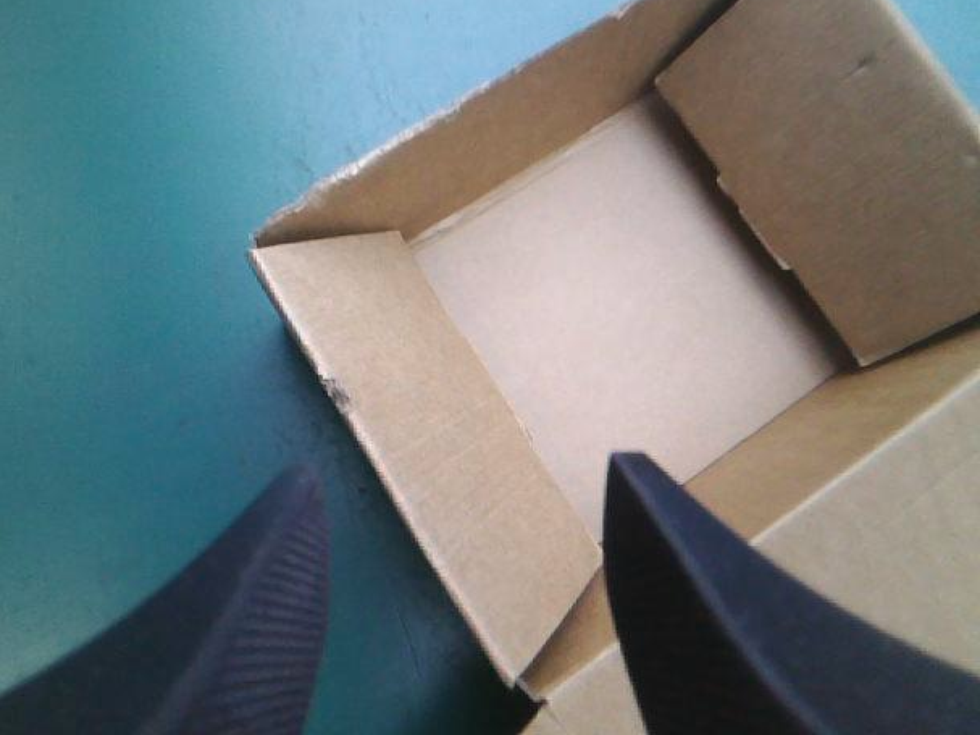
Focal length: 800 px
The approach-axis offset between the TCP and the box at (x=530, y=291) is 29.6 centimeters.
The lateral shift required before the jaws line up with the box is 4.0 centimeters right.
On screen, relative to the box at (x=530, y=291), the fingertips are lower.
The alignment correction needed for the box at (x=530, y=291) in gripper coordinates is 4.0 centimeters right and 6.9 centimeters down.
